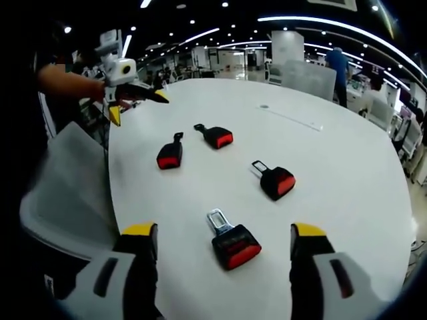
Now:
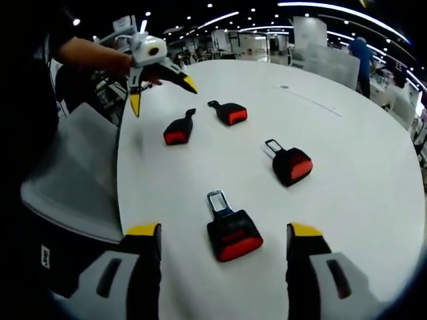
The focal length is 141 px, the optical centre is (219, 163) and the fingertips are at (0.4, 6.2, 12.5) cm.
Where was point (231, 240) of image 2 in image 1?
[235, 249]
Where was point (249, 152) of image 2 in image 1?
[238, 173]
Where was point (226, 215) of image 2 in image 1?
[226, 230]
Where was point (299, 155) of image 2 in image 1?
[283, 173]
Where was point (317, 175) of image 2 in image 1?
[301, 189]
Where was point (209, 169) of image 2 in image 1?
[203, 191]
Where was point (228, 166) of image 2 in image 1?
[221, 187]
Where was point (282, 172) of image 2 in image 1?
[269, 189]
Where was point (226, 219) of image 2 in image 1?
[227, 233]
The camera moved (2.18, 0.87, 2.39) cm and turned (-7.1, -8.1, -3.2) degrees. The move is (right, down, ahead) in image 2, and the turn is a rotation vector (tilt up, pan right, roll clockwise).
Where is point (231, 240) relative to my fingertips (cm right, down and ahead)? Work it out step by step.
Same point in image 1: (235, 249)
Lens distortion: significant, but it mostly cancels in the depth
With the camera's turn undone = (235, 249) rotated by (7.1, 8.1, 3.2) degrees = (250, 229)
Parallax in x = 250 - 231 = 19 px
Pixels from centre = 250 - 219 = 31 px
Depth = (focal length * move right - pixels from centre * move ahead) / parallax = (141 * 2.18 - 31 * 2.39) / 19 = (307.38 - 74.09) / 19 = 233.29 / 19 = 12.3 cm
Right of the camera ≈ 1.2 cm
Down from the camera ≈ 7.5 cm
From the fingertips = (right, down, depth) - fingertips = (1.2, 7.5, 12.3) - (0.4, 6.2, 12.5) = (0.8, 1.3, -0.2) cm
Would the fingertips close on that exact spot? maybe
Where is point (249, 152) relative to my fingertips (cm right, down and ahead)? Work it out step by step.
Same point in image 1: (238, 173)
Lens distortion: too large to triangulate
Depth by eye ≈ 23.4 cm
Right of the camera ≈ 5.2 cm
Down from the camera ≈ -1.9 cm
From the fingertips = (right, down, depth) - fingertips = (5.2, -1.9, 23.4) - (0.4, 6.2, 12.5) = (4.8, -8.1, 10.9) cm
Would the fingertips close on that exact spot? no
